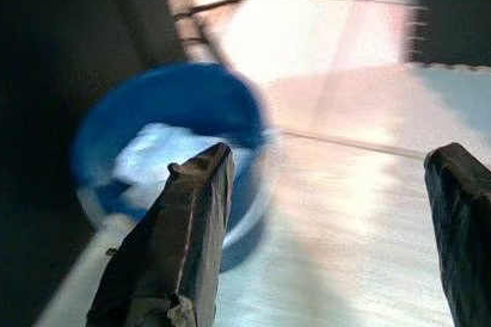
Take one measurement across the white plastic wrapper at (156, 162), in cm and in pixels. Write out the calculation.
True span ≈ 19.1 cm
Edge pixels: (117, 179), (219, 137)
Span in pixels = √((219 - 117)² + (179 - 137)²) = 110 px
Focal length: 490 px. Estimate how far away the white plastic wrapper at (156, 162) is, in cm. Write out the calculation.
Distance from the camera = focal length × true span / span in pixels = 490 × 19.1 / 110 = 85.1 cm
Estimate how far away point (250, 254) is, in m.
0.872
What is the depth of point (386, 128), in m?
1.029
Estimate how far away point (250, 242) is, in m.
0.847
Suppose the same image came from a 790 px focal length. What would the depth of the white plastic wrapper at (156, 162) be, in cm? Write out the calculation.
Distance from the camera = focal length × true span / span in pixels = 790 × 19.1 / 110 = 137.2 cm
